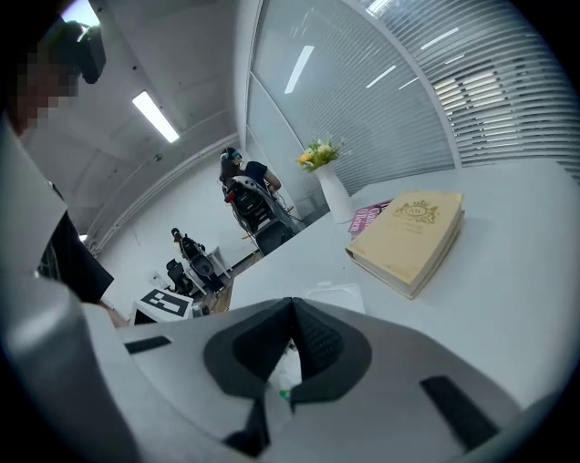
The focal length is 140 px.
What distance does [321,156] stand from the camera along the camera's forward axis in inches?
16.92

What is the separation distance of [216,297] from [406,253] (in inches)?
121.89

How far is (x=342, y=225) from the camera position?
51.8cm

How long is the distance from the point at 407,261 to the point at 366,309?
0.329 feet

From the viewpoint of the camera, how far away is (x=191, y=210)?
10.103 ft

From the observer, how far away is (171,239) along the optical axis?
9.728 feet

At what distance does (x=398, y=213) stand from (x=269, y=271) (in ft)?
1.48

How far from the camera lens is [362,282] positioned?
0.24 m

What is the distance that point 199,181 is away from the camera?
3.09 meters

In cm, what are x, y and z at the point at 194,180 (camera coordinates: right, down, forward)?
(-248.8, -134.1, 305.7)

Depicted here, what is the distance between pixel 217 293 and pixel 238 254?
1.12 meters

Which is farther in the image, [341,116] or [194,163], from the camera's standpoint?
[194,163]

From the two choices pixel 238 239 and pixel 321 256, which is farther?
pixel 238 239

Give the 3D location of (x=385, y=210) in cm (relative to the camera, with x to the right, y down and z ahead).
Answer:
(22.2, -5.0, 28.0)

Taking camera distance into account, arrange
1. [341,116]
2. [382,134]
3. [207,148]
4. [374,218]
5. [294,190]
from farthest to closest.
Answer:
[207,148]
[294,190]
[341,116]
[382,134]
[374,218]

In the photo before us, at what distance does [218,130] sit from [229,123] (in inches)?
13.47

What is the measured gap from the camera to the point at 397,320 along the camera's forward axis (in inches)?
5.63

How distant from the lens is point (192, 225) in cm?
310.9

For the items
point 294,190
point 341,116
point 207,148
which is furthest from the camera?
point 207,148

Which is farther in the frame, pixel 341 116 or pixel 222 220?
pixel 222 220

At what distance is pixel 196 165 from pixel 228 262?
2709mm

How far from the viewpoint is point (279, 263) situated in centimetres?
52.6

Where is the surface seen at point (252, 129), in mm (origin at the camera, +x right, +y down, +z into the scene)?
(-660, -1761, 2020)
